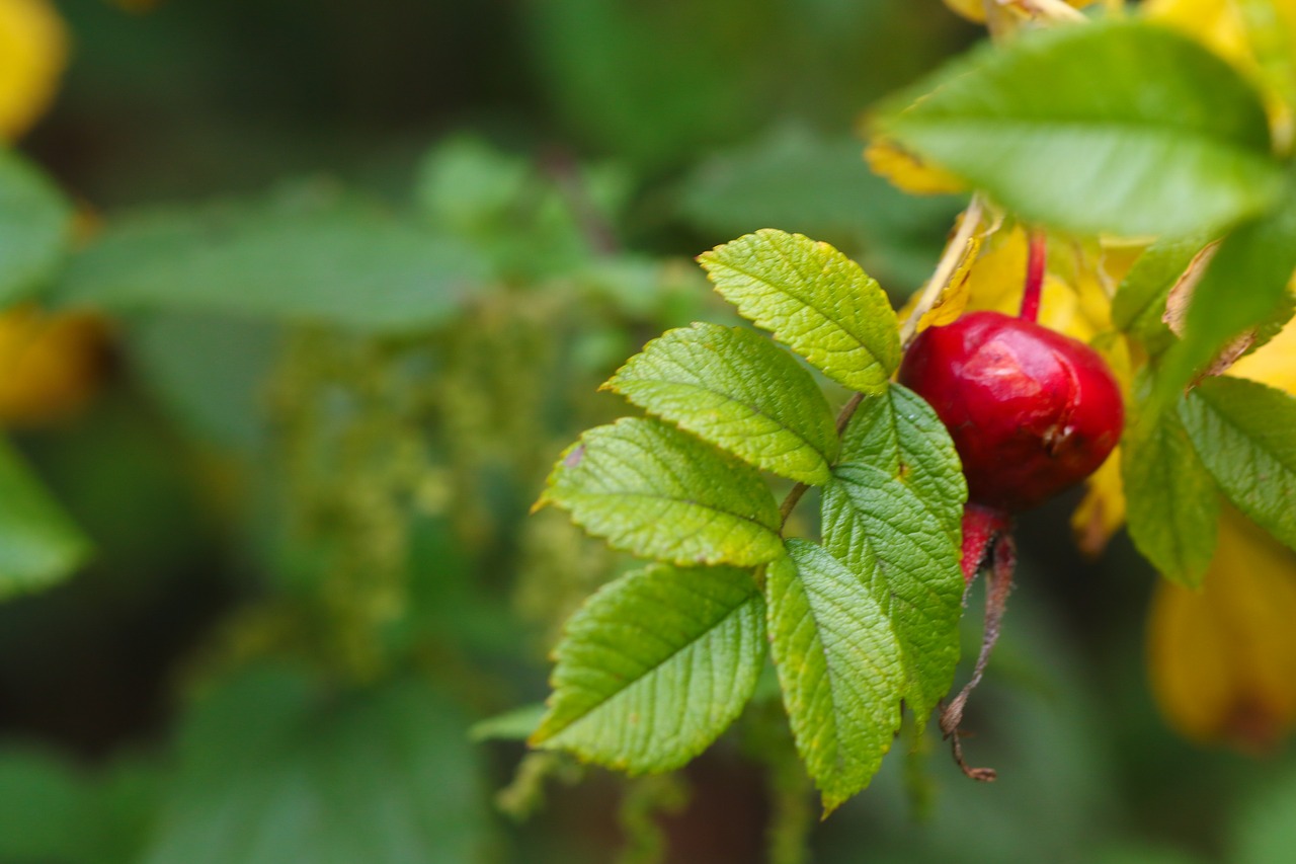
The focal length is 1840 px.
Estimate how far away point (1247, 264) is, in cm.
14.6
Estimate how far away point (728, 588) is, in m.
0.163
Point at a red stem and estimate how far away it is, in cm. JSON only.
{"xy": [1035, 277], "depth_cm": 18.3}
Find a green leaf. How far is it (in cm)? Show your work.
Location: (277, 263)
Edge pixels: (72, 259), (484, 271)
Size in pixels = sqrt((484 - 72)^2 + (271 - 259)^2) = 412 px
Real size ≈ 6.9 cm
Distance = focal length * real size / size in pixels = 1840 * 6.9 / 412 = 30.8 cm
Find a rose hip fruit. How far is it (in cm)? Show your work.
Location: (1017, 405)
Edge pixels: (920, 335), (1100, 465)
Size in pixels = sqrt((1100 - 920)^2 + (465 - 335)^2) = 222 px
Real size ≈ 2.1 cm
Distance = focal length * real size / size in pixels = 1840 * 2.1 / 222 = 17.4 cm
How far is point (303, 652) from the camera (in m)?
0.377
